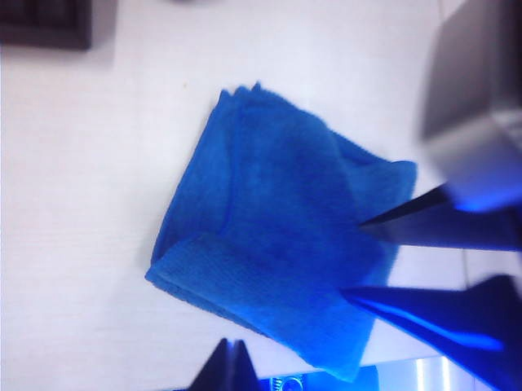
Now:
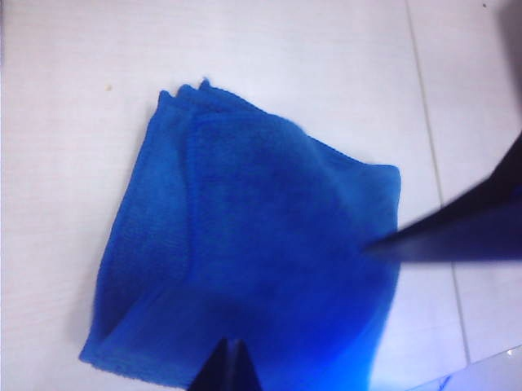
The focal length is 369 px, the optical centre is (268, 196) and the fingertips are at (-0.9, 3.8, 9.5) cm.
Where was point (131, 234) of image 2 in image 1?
[190, 194]
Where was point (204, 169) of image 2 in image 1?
[244, 150]
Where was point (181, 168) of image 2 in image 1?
[230, 149]
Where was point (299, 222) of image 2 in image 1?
[311, 200]
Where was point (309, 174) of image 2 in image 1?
[324, 160]
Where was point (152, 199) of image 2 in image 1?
[208, 171]
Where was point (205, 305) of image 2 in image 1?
[229, 253]
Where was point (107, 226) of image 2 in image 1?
[173, 187]
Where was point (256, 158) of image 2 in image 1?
[284, 144]
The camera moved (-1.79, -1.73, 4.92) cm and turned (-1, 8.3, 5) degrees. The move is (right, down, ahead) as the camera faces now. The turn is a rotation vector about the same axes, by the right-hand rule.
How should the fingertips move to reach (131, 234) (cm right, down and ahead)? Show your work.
Match in image 1: (190, 194)
Lens distortion: small
Corrected for the turn = (190, 194) rotated by (1, -8.3, -5) degrees = (132, 197)
Parallax in y = 197 - 234 = -37 px
Pixels from centre = 197 - 196 = 1 px
Depth = (focal length * move down - pixels from centre * move ahead) / parallax = (369 * (-1.73) - 1 * 4.92) / (-37) = (-638.37 - 4.92) / (-37) = -643.29 / (-37) = 17.4 cm
Right of the camera = (x - centre x) * depth / focal length = (131 - 268) * 17.4 / 369 = -6.5 cm
Down from the camera = (y - centre y) * depth / focal length = (234 - 196) * 17.4 / 369 = 1.8 cm
Offset = (right, down, depth) - fingertips = (-6.5, 1.8, 17.4) - (-0.9, 3.8, 9.5) = (-5.6, -2.0, 7.9) cm
Would the fingertips close on that exact spot? no
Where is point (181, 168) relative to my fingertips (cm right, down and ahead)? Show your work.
Match in image 1: (230, 149)
Lens distortion: small
Corrected for the turn = (230, 149) rotated by (1, -8.3, -5) degrees = (170, 147)
Parallax in y = 147 - 168 = -21 px
Pixels from centre = 147 - 196 = -49 px
Depth = (focal length * move down - pixels from centre * move ahead) / parallax = (369 * (-1.73) - (-49) * 4.92) / (-21) = (-638.37 - (-241.08)) / (-21) = -397.29 / (-21) = 18.9 cm
Right of the camera = (x - centre x) * depth / focal length = (181 - 268) * 18.9 / 369 = -4.5 cm
Down from the camera = (y - centre y) * depth / focal length = (168 - 196) * 18.9 / 369 = -1.4 cm
Offset = (right, down, depth) - fingertips = (-4.5, -1.4, 18.9) - (-0.9, 3.8, 9.5) = (-3.6, -5.2, 9.4) cm
Would the fingertips close on that exact spot? no
